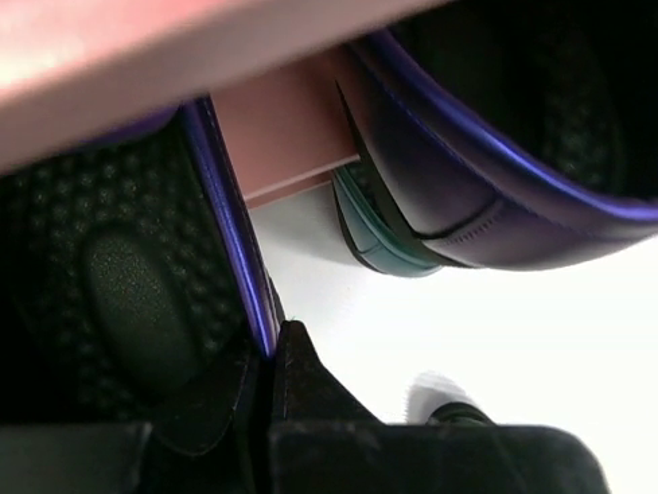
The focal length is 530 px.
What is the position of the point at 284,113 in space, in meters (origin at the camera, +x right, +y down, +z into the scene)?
(-0.017, -0.049, 0.196)

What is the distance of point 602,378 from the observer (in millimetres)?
413

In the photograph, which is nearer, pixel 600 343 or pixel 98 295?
pixel 98 295

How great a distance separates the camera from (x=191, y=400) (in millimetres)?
84

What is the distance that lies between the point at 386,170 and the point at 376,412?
0.299 meters

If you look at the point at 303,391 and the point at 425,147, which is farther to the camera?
the point at 425,147

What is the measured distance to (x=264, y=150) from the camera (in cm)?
19.6

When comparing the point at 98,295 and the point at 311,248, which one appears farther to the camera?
the point at 311,248

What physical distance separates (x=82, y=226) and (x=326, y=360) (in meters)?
0.277

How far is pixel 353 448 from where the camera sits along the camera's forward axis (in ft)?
0.105

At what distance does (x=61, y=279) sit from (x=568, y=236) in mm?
132

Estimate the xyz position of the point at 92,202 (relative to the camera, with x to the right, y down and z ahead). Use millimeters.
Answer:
(-68, -13, 147)

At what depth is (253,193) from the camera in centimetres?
19.8

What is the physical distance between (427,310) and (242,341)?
303mm

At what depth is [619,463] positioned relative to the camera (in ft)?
1.366

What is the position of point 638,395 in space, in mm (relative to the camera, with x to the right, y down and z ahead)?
(239, 115, 415)

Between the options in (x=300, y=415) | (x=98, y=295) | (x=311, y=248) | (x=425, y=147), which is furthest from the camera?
(x=311, y=248)

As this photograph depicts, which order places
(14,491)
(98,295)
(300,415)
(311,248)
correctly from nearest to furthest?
(14,491) < (300,415) < (98,295) < (311,248)

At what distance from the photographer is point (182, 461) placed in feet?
0.133

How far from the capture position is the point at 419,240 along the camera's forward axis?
0.161 m

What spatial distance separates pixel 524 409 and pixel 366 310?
0.145 meters

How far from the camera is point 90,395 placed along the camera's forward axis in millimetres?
149

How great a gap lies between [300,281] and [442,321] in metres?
0.111
